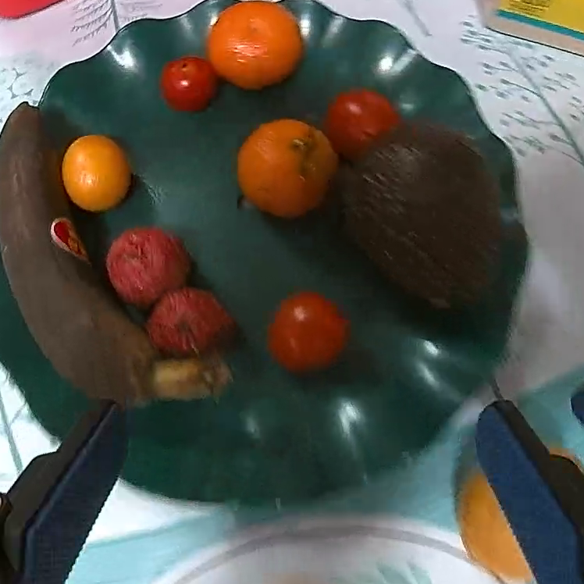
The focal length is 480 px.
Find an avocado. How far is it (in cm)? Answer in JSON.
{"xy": [423, 194], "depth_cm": 15.5}
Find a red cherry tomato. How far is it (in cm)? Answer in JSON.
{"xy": [189, 81], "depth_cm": 20.7}
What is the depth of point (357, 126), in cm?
19.7
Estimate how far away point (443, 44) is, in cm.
25.4
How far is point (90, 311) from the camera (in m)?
0.159
